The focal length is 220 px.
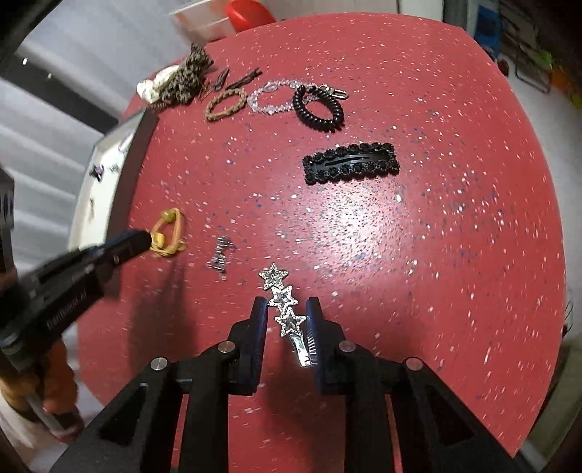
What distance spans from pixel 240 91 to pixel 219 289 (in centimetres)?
23.2

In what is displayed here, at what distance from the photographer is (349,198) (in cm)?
16.9

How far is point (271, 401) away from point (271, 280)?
115 millimetres

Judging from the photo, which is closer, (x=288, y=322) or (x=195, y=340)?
(x=288, y=322)

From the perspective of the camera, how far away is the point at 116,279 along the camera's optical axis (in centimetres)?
24.7

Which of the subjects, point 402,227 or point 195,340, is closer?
point 402,227

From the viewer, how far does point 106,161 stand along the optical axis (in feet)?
1.063

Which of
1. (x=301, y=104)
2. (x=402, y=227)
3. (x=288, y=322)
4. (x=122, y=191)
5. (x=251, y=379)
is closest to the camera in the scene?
(x=251, y=379)

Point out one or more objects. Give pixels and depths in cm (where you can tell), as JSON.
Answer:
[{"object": "tie", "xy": [169, 231]}, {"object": "silver star hair clip", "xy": [286, 309], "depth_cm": 13.2}]

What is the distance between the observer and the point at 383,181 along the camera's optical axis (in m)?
0.163

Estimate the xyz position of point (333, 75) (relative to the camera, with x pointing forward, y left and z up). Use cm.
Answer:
(19.6, -5.6, 19.8)

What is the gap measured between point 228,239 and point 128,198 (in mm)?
189

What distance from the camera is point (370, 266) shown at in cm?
15.6

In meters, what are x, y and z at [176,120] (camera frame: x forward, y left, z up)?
(0.265, 0.161, 0.190)

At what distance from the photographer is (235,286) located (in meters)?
0.187

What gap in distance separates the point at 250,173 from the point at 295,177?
0.045 m

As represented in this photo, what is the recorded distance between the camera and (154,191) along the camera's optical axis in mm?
246

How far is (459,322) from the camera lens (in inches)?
4.96
